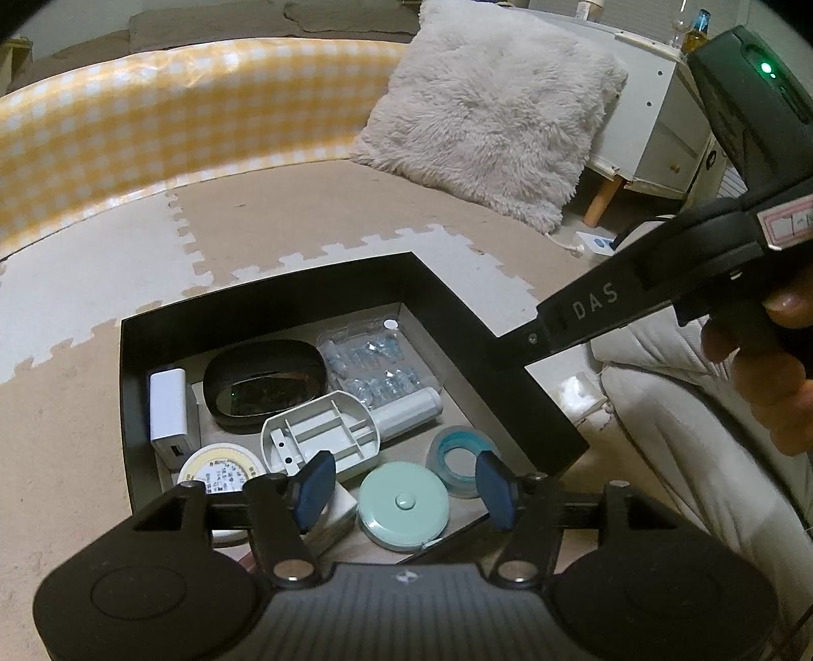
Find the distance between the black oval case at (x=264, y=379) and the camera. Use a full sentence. Looking through the camera, the black oval case at (x=264, y=379) is about 0.211 m away.
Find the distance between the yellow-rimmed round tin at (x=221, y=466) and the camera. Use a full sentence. Looking through the camera, the yellow-rimmed round tin at (x=221, y=466) is about 0.177 m away.
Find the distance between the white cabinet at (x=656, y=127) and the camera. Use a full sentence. Looking through the camera, the white cabinet at (x=656, y=127) is about 0.409 m away.
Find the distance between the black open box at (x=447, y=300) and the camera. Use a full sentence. Looking through the camera, the black open box at (x=447, y=300) is about 0.238 m away.
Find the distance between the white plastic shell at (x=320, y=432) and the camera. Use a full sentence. Looking through the camera, the white plastic shell at (x=320, y=432) is about 0.208 m away.
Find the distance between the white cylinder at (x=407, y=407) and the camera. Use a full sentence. Looking through the camera, the white cylinder at (x=407, y=407) is about 0.222 m away.
